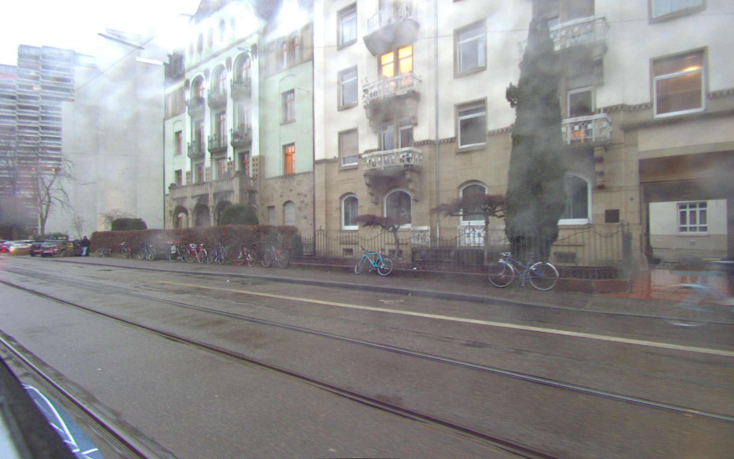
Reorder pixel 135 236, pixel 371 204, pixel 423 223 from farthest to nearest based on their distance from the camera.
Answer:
pixel 135 236
pixel 371 204
pixel 423 223

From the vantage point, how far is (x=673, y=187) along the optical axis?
1614 cm

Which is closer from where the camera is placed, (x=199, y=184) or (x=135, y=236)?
(x=135, y=236)

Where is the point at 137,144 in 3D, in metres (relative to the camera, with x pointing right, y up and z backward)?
(-23.54, 8.56, -40.11)

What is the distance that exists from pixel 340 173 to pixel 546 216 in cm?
1382

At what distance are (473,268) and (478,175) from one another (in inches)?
220

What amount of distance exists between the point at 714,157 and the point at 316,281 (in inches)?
547

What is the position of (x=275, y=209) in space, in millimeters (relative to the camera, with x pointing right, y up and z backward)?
(-5790, 1270, -25875)

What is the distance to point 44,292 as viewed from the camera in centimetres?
1088

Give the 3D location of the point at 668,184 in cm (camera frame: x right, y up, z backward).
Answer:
(1210, 166, -1503)

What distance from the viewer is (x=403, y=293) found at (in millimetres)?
10142

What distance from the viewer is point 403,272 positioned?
490 inches

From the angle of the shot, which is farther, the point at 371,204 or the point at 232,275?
the point at 371,204

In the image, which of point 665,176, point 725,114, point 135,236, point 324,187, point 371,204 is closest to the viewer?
point 725,114

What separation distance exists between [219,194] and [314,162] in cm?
773

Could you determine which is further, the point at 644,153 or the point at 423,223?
the point at 423,223

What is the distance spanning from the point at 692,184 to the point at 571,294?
417 inches

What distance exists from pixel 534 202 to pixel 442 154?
842 centimetres

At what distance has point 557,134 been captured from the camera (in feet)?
34.6

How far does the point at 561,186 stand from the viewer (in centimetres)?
1035

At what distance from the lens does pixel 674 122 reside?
12821 mm

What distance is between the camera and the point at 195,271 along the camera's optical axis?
16993 millimetres

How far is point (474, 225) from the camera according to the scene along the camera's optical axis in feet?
57.8
